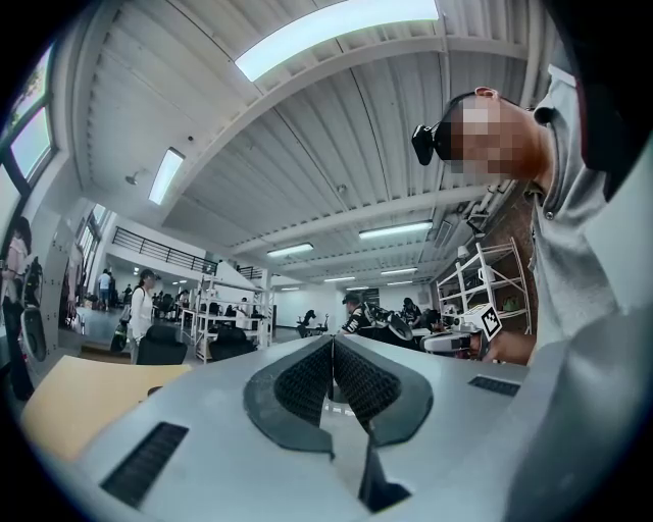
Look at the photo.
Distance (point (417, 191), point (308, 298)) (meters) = 4.30
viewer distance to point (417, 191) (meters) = 2.04
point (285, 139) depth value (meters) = 1.32
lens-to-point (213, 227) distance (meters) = 2.84
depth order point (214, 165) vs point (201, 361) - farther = point (201, 361)
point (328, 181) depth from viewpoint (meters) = 1.92
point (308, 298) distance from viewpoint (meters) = 5.05
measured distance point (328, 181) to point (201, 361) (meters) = 4.21
